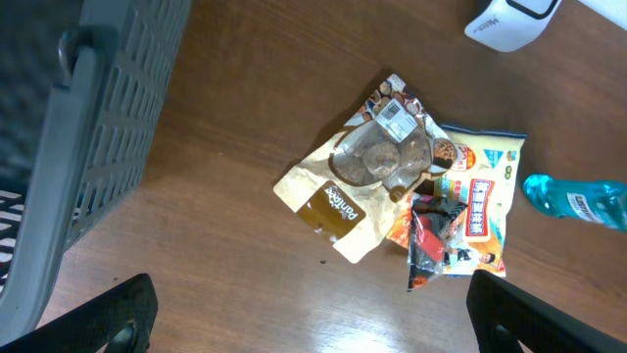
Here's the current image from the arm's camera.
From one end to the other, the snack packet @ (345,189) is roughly 221 mm.
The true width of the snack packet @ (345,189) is 138 mm.
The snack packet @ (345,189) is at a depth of 417 mm.
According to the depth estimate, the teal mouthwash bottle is 398 mm from the camera.
